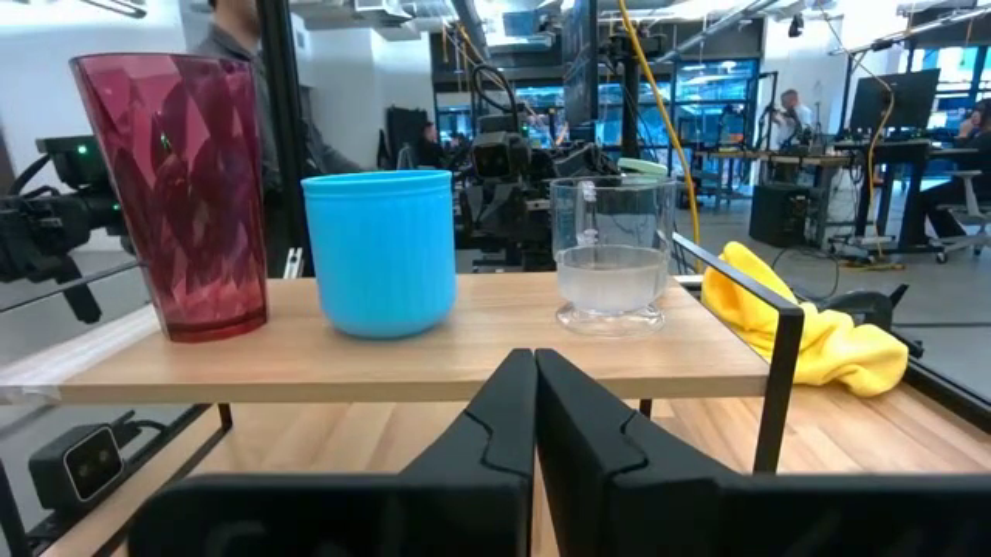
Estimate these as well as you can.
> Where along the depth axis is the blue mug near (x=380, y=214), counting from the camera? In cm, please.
25.2 cm
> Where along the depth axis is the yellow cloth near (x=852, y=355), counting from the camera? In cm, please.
51.0 cm
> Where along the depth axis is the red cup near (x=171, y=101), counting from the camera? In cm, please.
25.1 cm
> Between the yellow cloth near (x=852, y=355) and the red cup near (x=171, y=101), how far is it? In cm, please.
61.2 cm
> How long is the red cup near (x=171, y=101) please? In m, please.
0.153 m
